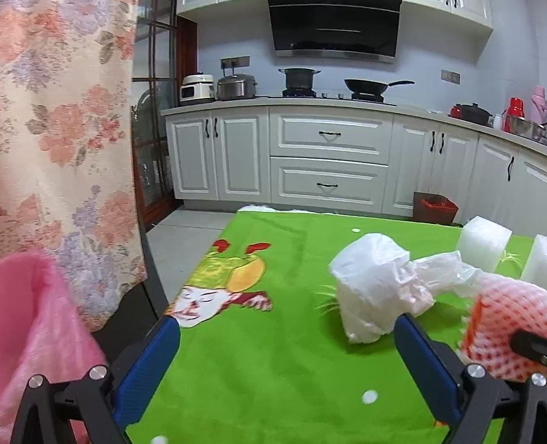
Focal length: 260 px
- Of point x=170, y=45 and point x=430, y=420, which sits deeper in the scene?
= point x=170, y=45
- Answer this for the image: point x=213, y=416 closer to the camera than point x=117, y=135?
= Yes
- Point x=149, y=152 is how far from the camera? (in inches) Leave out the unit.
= 71.3
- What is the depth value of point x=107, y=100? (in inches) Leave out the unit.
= 16.2
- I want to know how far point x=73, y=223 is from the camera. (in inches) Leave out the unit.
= 14.6
